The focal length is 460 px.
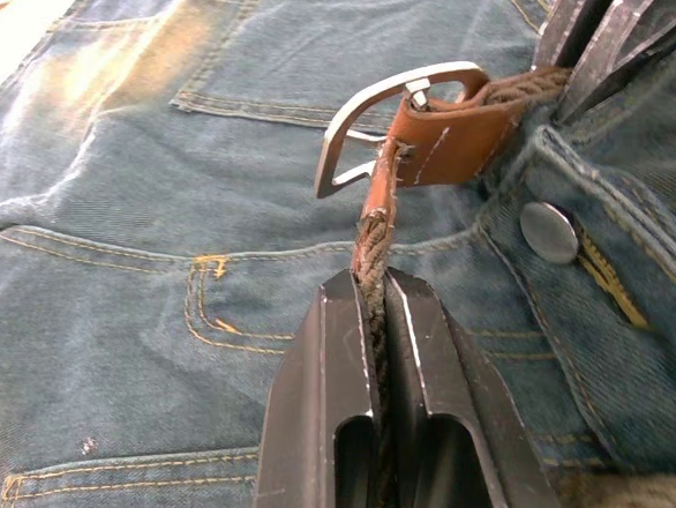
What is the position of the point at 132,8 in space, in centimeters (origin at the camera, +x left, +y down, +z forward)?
(15.7, -18.7, 33.9)

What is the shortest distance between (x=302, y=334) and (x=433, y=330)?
0.82 inches

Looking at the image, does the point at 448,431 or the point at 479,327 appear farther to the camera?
the point at 479,327

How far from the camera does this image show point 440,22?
207mm

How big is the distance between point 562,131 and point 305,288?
9.2 centimetres

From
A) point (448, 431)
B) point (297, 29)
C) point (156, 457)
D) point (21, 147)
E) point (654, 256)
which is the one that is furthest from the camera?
point (21, 147)

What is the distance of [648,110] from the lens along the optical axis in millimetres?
112

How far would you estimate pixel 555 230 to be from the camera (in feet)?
0.36

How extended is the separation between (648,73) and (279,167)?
133 millimetres

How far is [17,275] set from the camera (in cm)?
20.2

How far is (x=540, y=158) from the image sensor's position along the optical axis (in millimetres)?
111

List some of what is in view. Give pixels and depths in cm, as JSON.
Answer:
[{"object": "brown braided belt", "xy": [376, 228], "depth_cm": 9.1}]

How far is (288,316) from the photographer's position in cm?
15.5

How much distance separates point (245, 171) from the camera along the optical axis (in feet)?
0.66

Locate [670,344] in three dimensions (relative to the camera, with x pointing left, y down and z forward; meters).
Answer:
(-0.069, 0.019, 0.093)

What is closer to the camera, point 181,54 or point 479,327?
point 479,327

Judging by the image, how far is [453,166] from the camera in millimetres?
123

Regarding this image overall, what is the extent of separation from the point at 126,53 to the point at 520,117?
0.29 meters
